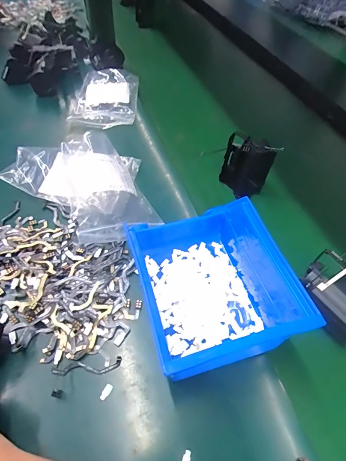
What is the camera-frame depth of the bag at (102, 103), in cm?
47.9
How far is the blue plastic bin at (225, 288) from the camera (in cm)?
24.6
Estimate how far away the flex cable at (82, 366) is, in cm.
23.1
